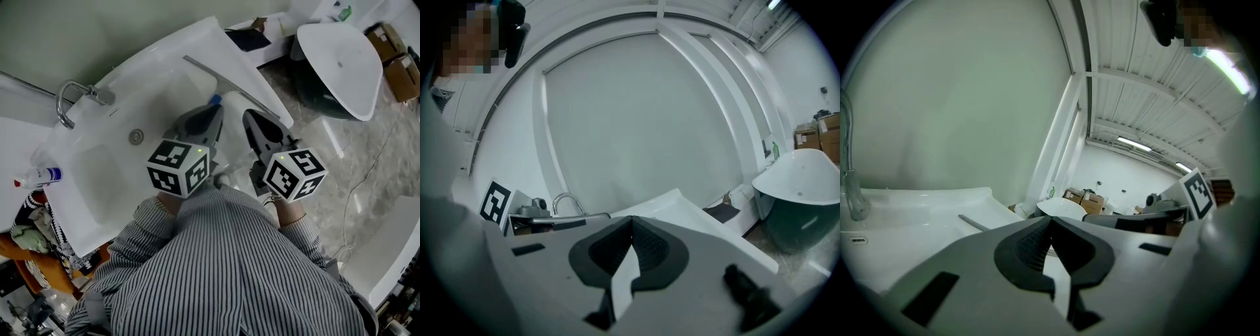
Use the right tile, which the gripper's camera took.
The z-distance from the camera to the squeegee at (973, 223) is 0.26 meters.
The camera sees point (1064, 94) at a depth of 1.24 meters.
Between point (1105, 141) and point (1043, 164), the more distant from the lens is point (1105, 141).
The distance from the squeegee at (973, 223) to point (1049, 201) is 1.26 meters.
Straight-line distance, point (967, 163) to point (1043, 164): 0.89 meters.
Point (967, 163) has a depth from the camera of 0.48 meters.
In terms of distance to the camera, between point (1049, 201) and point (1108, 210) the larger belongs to point (1108, 210).
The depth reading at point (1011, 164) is 0.84 meters.
